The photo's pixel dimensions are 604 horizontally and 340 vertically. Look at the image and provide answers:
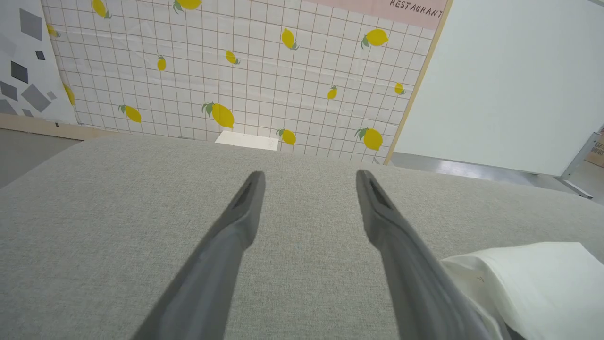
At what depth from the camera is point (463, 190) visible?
0.387 m

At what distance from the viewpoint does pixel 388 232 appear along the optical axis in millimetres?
78

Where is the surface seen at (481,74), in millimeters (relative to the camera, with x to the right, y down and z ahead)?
(760, -367, 954)

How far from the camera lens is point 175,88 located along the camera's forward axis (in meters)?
0.806

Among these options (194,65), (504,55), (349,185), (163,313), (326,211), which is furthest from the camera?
(504,55)

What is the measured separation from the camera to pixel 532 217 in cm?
35.6

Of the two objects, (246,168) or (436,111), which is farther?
(436,111)

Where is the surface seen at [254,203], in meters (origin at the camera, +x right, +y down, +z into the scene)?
(-0.019, 0.017, 0.094)

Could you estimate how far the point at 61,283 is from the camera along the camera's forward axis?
16.9 cm

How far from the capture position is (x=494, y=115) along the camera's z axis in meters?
1.048

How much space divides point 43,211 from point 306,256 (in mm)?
269

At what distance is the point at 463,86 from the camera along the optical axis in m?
0.980

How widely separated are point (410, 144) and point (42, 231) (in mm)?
1208

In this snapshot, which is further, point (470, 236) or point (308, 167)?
point (308, 167)

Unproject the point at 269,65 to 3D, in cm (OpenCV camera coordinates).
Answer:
(-10.5, -31.8, 76.7)

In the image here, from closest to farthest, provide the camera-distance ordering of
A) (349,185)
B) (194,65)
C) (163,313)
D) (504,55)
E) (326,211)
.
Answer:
(163,313) < (326,211) < (349,185) < (194,65) < (504,55)

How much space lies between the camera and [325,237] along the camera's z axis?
0.246m

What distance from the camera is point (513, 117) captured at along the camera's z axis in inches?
41.49

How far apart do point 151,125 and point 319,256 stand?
0.909 meters

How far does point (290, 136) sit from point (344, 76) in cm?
29.0

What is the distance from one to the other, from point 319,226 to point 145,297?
16.6 centimetres

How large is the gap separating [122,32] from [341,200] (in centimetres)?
86.7
